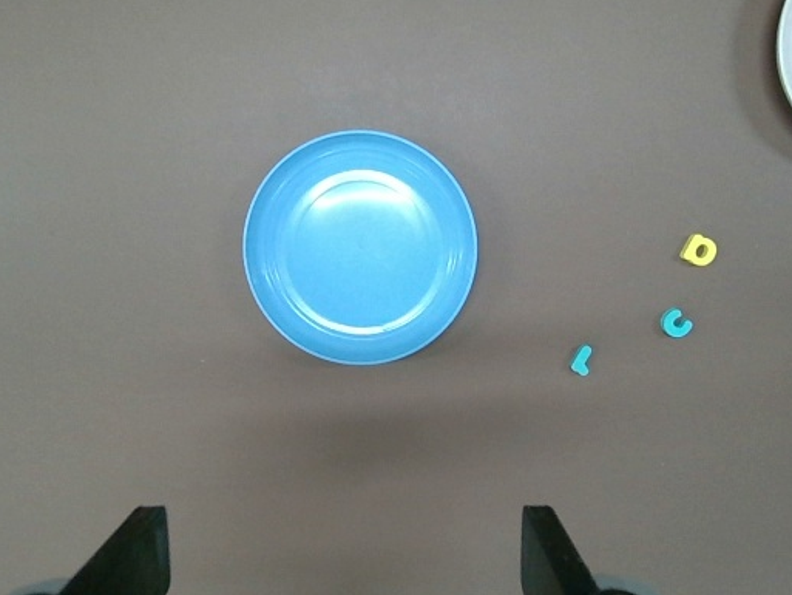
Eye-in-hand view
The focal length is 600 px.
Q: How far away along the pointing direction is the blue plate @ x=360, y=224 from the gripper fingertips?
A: About 0.367 m.
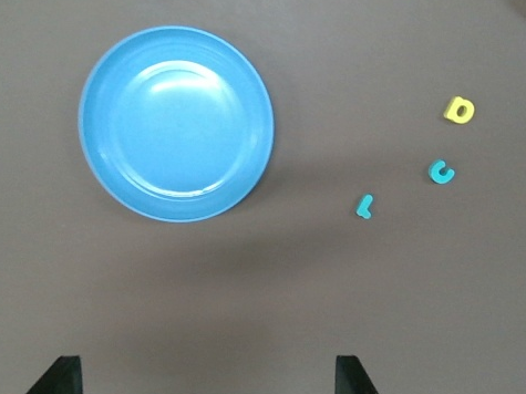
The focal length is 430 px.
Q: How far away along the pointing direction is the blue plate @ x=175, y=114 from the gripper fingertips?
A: About 0.300 m.
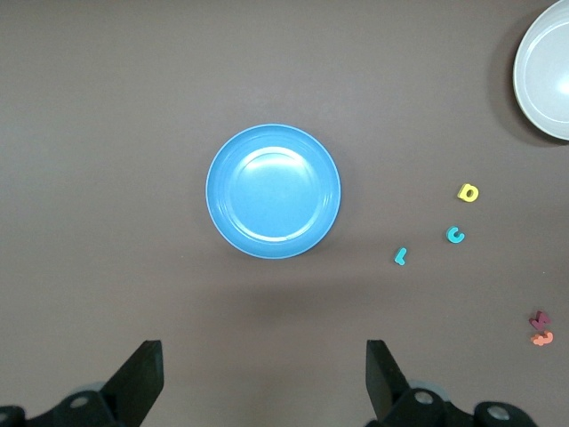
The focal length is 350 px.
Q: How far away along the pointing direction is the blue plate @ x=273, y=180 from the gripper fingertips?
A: About 0.367 m.
